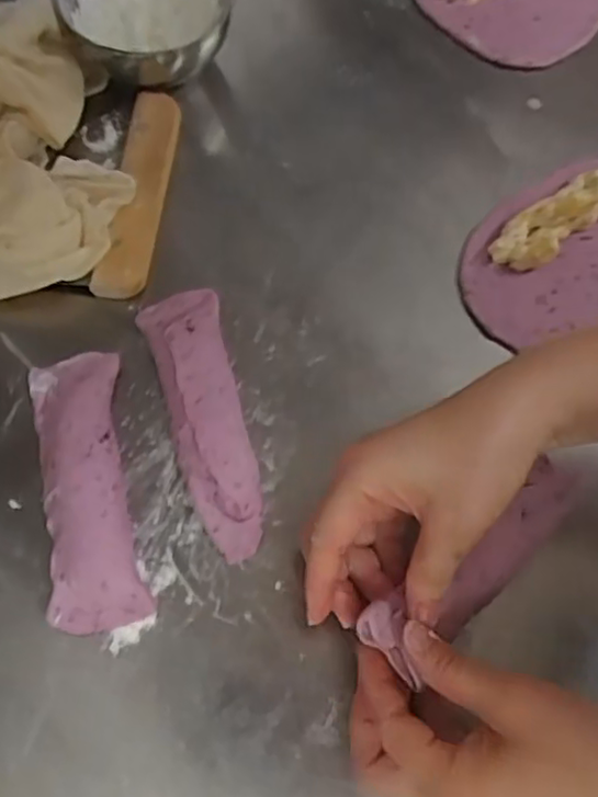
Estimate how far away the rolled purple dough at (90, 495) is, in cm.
37.4
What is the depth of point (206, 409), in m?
0.377
